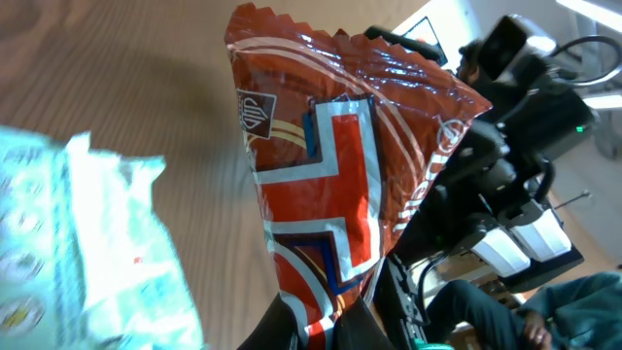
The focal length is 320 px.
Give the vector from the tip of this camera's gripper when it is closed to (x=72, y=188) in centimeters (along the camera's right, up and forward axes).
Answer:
(-11.2, 2.8, 5.1)

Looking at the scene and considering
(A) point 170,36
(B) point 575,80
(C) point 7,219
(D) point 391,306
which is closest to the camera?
(C) point 7,219

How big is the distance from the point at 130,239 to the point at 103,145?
87mm

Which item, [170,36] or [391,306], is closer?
[170,36]

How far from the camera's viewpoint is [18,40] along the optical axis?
0.646 ft

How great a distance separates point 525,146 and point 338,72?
301 millimetres

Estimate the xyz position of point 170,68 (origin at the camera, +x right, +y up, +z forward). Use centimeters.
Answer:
(-14.3, 10.7, 31.4)

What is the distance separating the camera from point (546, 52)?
0.23 metres

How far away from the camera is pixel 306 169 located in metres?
0.07

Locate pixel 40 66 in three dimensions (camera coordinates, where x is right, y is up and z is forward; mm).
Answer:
(-174, 70, 199)

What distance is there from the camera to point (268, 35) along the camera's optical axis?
0.248ft

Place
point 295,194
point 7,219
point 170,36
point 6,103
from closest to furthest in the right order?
point 295,194, point 7,219, point 6,103, point 170,36

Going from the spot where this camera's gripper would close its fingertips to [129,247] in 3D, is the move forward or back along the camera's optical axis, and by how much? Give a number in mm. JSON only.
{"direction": "forward", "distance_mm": 54}

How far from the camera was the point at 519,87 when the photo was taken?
0.24 meters

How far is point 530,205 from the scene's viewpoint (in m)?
0.34

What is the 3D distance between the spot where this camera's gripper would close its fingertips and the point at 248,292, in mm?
155

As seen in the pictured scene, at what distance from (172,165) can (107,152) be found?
1.85 inches

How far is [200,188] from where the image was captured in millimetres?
254

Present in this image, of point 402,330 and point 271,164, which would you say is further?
point 402,330

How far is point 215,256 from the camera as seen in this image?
22.6cm

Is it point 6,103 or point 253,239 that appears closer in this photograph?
point 6,103

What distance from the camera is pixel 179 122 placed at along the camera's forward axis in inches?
10.93

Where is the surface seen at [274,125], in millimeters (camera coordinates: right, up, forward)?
(-9, 11, 72)

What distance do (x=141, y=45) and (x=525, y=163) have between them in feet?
1.29

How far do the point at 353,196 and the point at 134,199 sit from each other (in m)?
0.14

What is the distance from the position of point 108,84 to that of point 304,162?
9.26 inches

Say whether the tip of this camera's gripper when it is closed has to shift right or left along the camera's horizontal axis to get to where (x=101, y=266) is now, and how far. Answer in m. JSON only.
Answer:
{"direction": "left", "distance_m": 0.090}
